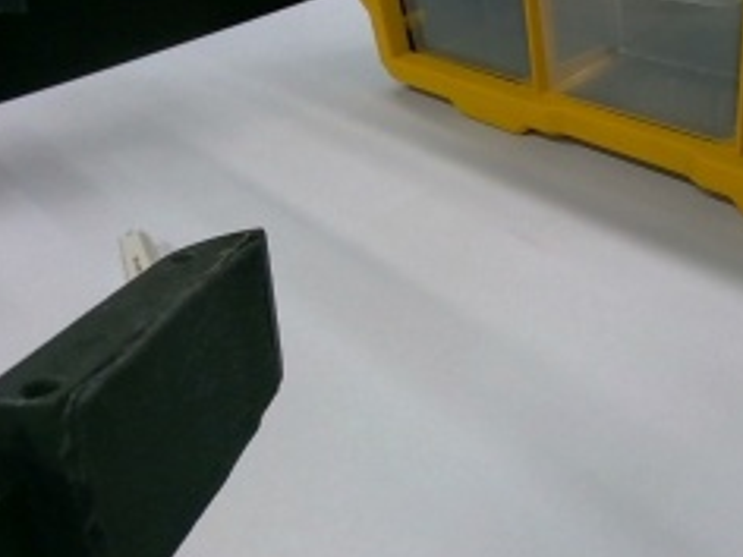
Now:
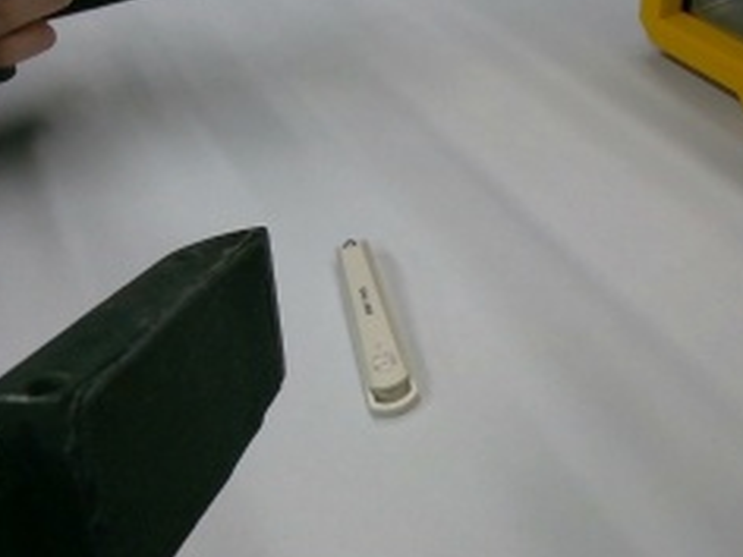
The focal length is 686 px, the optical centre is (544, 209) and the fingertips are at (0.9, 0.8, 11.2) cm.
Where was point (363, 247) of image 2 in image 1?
[140, 234]
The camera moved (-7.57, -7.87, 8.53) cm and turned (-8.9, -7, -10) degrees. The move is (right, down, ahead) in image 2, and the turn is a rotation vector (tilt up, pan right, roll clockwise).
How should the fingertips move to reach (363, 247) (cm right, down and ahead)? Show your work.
Match in image 1: (140, 234)
Lens distortion: small
Corrected for the turn = (140, 234) rotated by (8.9, 7, 10) degrees = (252, 69)
Disparity in y = 69 − 247 = -178 px
Pixels from centre = 69 − 209 = -140 px
Depth = (focal length × move down − pixels from centre × move ahead) / disparity = (686 × (-7.87) − (-140) × 8.53) / (-178) = (-5398.82 − (-1194.2)) / (-178) = -4204.62 / (-178) = 23.6 cm
Right of the camera = (x − centre x) × depth / focal length = (363 − 544) × 23.6 / 686 = -6.2 cm
Down from the camera = (y − centre y) × depth / focal length = (247 − 209) × 23.6 / 686 = 1.3 cm
From the fingertips = (right, down, depth) − fingertips = (-6.2, 1.3, 23.6) − (0.9, 0.8, 11.2) = (-7.1, 0.5, 12.4) cm
Between the fingers? no
